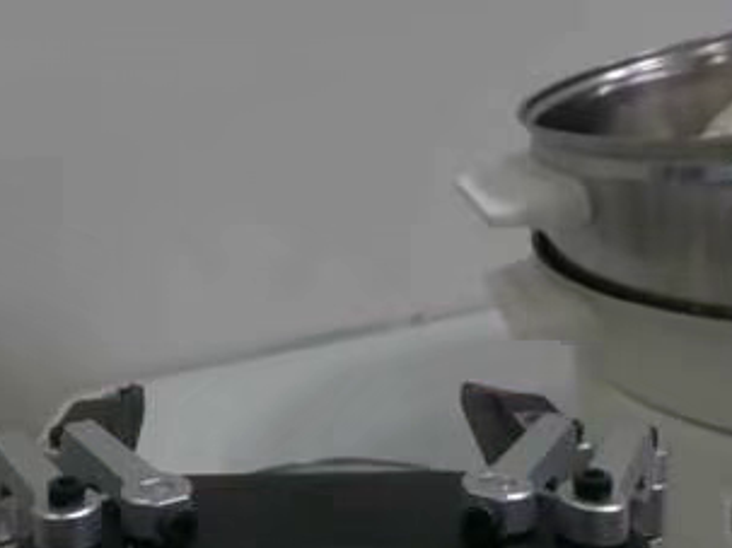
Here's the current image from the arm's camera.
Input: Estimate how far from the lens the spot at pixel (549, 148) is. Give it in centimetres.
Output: The range from the camera to the spot at pixel (549, 148) is 37.8 cm.
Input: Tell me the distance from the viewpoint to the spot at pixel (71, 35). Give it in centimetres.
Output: The spot at pixel (71, 35) lies at roughly 62.3 cm from the camera.
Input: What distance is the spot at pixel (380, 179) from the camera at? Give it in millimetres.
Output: Measured from the camera, the spot at pixel (380, 179) is 698 mm away.
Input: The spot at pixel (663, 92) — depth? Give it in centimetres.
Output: Along the camera's viewing axis, the spot at pixel (663, 92) is 51.7 cm out.
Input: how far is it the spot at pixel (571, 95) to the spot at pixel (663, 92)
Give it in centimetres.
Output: Between the spot at pixel (571, 95) and the spot at pixel (663, 92), the distance is 8.2 cm.
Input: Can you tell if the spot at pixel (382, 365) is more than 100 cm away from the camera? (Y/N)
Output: N
